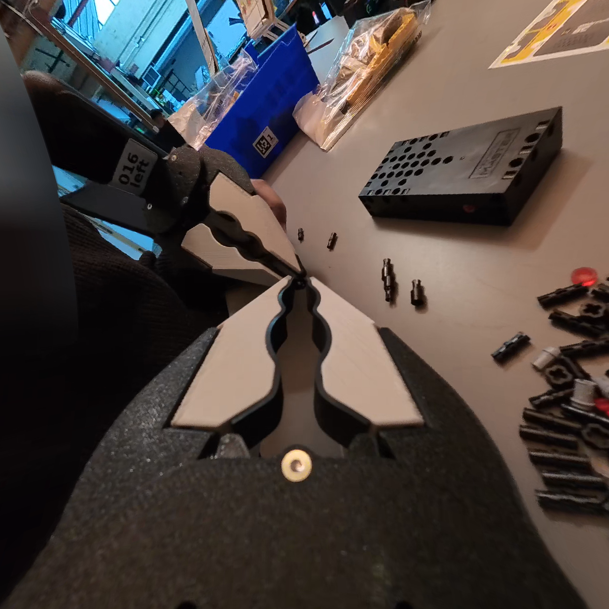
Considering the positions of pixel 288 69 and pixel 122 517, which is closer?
pixel 122 517

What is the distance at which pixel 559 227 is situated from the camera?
128 mm

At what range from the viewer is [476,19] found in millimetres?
268

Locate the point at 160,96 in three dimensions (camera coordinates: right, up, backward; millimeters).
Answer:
(-2779, 4006, -4915)

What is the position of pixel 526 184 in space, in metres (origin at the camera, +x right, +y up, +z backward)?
(0.119, 0.065, -0.137)

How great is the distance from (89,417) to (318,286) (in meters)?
0.184

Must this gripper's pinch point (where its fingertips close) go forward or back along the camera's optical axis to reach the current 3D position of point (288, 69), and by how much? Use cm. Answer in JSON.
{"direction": "forward", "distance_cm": 25.6}

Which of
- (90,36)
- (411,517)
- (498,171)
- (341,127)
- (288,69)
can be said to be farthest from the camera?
(90,36)

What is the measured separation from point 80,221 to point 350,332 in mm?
312

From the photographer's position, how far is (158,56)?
473.9 centimetres

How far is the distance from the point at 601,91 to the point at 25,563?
406mm

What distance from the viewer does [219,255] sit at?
181 millimetres

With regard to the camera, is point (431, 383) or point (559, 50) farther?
point (559, 50)

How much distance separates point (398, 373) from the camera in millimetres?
78

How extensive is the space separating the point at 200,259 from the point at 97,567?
17.3 cm

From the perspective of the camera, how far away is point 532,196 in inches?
5.66

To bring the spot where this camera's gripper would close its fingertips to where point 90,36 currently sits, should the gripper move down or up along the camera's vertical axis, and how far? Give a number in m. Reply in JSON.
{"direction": "up", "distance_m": 4.602}

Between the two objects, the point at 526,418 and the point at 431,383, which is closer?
the point at 431,383

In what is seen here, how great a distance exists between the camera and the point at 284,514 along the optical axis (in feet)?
0.149

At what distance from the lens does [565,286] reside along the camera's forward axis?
0.115 m

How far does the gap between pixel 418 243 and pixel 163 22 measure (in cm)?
707.6

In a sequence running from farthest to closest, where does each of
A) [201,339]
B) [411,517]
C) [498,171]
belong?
[498,171] > [201,339] > [411,517]

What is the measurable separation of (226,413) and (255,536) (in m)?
0.028

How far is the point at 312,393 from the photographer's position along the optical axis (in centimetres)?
17.5

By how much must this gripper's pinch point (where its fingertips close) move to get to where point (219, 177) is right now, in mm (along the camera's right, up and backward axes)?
(-63, 80, -36)

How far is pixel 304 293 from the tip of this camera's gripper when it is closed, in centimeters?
8.0

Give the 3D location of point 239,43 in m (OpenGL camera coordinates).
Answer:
(-1.128, 4.500, -4.402)
